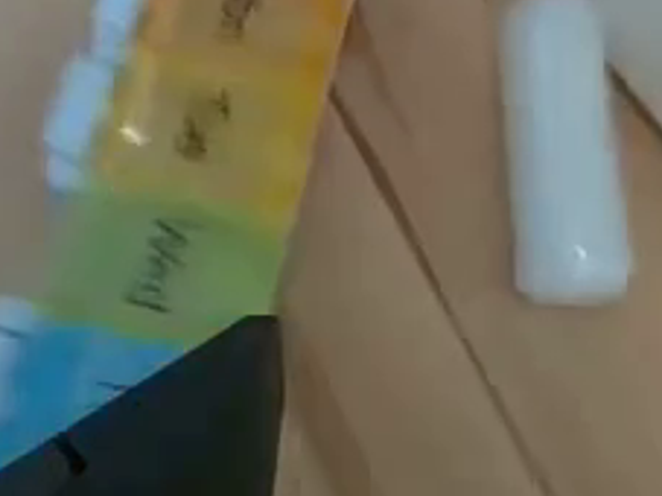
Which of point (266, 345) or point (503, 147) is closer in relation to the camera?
point (266, 345)

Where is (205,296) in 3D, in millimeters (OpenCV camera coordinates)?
(-26, 10, 204)

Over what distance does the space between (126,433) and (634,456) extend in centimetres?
17.5

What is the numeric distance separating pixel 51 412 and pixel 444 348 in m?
0.09

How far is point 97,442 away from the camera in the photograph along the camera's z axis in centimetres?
7.7

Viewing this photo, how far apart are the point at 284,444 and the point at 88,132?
8.2cm

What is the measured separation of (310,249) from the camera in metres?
0.23

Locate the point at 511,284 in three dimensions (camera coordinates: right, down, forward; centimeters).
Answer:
(4.6, 0.9, 23.6)

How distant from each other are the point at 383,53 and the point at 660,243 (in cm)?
9.0

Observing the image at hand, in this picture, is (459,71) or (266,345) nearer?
(266,345)

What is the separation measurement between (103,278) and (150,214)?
0.056ft

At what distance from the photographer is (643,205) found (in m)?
0.25

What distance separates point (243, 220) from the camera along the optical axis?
8.31 inches

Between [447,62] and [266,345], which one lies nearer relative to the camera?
[266,345]

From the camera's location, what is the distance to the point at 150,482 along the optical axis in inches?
2.75

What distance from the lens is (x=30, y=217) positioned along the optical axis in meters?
0.23

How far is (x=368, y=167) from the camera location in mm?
243

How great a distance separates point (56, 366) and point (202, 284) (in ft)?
0.11

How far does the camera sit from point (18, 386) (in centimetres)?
19.7

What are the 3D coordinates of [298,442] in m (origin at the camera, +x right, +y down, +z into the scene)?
(-0.007, 0.043, 0.218)

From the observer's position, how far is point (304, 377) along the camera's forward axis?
0.731ft
